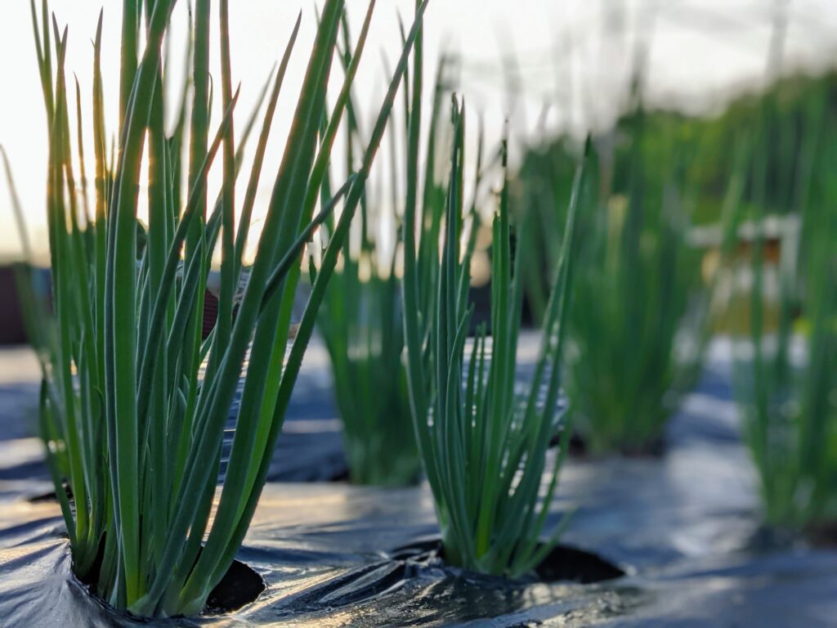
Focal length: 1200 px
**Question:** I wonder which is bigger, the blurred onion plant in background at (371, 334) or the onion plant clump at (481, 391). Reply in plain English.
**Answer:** The blurred onion plant in background is bigger in reality.

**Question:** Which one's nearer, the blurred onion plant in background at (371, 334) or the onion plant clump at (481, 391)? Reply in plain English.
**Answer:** The onion plant clump is closest.

